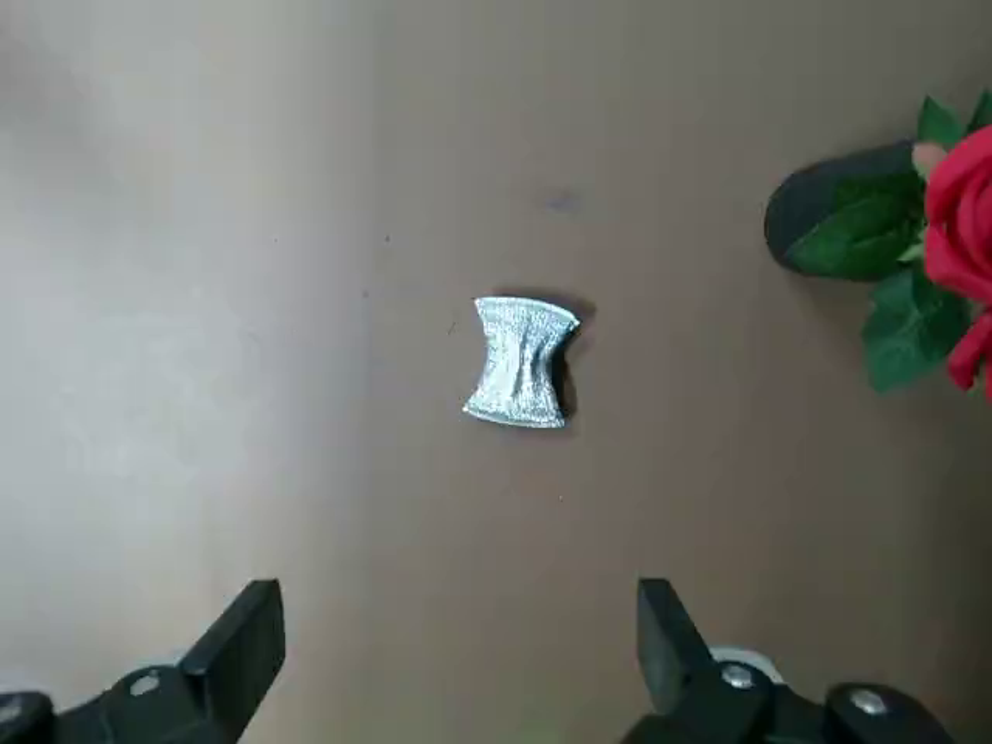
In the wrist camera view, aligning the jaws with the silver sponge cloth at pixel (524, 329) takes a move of 31 mm to the right and 50 mm up.
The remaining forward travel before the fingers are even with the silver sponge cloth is 402 mm.
